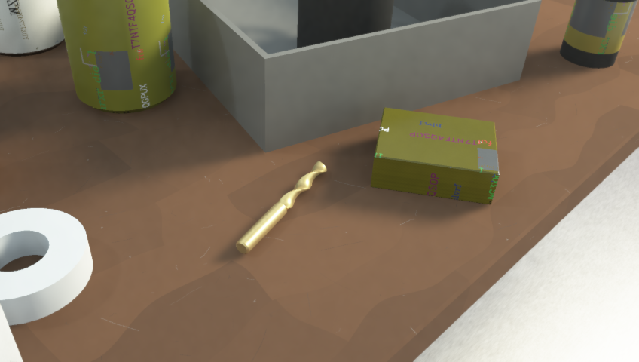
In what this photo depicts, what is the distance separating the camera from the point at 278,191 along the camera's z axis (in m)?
0.412

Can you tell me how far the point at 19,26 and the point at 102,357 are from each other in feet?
1.155

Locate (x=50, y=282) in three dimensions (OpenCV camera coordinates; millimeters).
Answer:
(-138, 52, 313)

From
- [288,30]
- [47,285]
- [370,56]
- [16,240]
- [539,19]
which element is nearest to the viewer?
[47,285]

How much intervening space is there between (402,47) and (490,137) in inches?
3.78

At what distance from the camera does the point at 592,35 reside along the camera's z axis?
57.2 cm

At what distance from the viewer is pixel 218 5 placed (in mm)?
658

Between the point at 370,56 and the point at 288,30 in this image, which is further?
the point at 288,30

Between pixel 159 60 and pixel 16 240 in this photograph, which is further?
pixel 159 60

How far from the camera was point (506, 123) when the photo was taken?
499 mm

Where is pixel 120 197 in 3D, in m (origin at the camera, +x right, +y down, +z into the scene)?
(-0.130, 0.011, 0.399)

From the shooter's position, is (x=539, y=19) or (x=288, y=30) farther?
(x=539, y=19)

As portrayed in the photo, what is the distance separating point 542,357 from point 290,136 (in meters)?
0.906

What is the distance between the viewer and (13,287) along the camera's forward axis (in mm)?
309

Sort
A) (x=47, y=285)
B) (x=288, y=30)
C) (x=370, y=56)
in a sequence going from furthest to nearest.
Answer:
(x=288, y=30), (x=370, y=56), (x=47, y=285)

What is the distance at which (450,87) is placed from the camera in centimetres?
51.6

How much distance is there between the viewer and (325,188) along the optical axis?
0.418 metres

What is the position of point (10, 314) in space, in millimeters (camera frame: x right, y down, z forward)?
(-156, 67, 309)

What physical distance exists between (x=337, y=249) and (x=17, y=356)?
181 mm

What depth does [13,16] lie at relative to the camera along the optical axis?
20.61 inches

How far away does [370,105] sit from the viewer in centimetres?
47.8

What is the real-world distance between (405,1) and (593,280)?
923mm

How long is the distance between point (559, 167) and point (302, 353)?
0.831 ft
